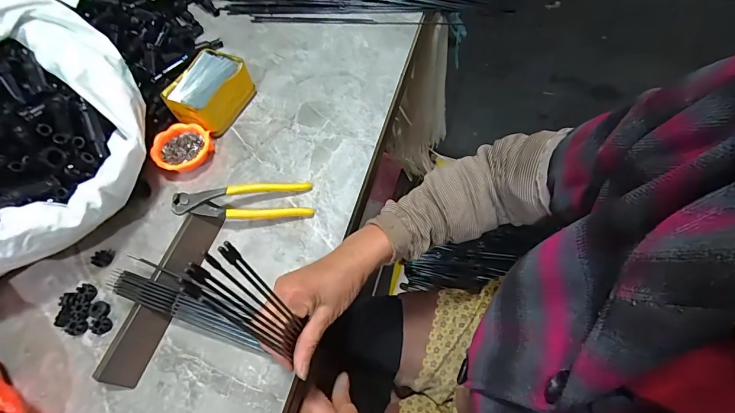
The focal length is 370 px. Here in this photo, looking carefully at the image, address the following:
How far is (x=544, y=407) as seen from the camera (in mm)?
245

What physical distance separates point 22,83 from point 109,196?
0.20 metres

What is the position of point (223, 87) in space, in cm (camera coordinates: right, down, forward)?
(-20.4, -16.9, 52.5)

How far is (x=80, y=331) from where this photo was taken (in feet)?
1.37

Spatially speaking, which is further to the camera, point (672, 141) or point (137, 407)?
point (137, 407)

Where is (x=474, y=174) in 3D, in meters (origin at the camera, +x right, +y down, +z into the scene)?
(0.122, -0.036, 0.424)

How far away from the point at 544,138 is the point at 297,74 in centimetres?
40.5

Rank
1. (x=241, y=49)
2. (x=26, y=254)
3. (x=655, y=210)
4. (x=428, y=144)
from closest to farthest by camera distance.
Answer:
(x=655, y=210)
(x=26, y=254)
(x=241, y=49)
(x=428, y=144)

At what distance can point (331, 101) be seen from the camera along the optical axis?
58.2cm

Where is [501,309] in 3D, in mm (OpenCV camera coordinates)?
(112, 86, 308)

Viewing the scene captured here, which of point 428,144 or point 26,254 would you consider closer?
point 26,254

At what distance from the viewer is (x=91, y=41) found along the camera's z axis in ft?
1.57

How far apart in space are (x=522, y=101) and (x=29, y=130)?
166.5cm

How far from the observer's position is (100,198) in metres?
0.41

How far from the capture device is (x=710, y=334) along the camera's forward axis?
0.18 m

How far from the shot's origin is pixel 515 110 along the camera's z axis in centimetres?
159.8

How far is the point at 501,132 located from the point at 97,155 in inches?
59.50

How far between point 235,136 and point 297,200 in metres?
0.16

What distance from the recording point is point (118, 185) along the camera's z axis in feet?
1.40

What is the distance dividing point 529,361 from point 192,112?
506mm

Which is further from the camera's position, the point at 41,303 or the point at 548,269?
the point at 41,303

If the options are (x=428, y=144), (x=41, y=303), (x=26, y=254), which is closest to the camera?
(x=26, y=254)

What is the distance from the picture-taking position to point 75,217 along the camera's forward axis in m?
0.40
